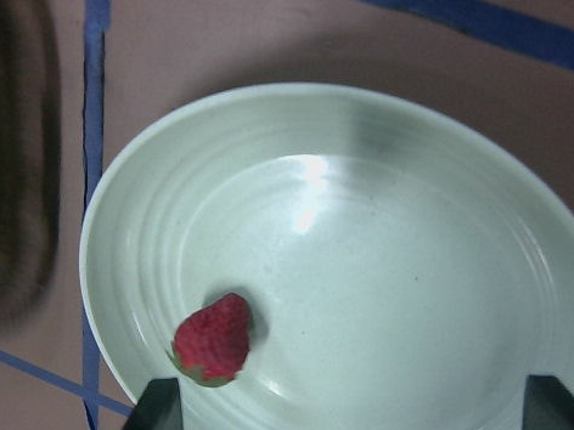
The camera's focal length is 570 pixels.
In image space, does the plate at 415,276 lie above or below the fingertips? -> above
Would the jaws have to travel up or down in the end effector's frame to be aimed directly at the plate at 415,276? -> up
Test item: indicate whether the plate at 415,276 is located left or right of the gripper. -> right
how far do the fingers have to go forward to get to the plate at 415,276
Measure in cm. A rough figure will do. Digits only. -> 5
